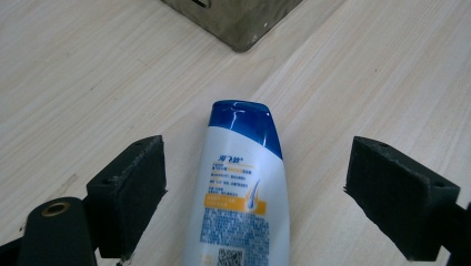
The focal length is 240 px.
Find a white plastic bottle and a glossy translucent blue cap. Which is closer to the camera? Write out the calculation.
White plastic bottle: at (238, 233), depth ≈ 12.9 cm
Glossy translucent blue cap: at (238, 115), depth ≈ 15.6 cm
Depths: 12.9 < 15.6
Answer: white plastic bottle
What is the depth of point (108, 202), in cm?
6.3
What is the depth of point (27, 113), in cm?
20.9
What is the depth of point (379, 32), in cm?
22.0
